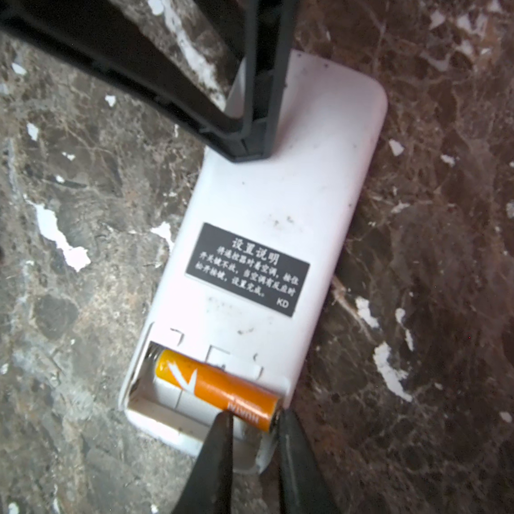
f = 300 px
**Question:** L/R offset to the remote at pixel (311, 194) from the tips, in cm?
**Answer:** 2.0 centimeters right

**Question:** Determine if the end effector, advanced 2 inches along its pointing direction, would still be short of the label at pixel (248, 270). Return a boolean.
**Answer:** False

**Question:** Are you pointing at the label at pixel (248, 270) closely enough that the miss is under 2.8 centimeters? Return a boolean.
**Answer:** False

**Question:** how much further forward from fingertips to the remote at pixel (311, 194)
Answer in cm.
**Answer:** 3.5 centimeters

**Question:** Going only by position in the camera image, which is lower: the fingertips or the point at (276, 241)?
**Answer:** The fingertips

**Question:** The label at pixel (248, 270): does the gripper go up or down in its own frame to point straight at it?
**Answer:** Up

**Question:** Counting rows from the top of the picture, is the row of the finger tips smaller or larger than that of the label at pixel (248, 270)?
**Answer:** Larger

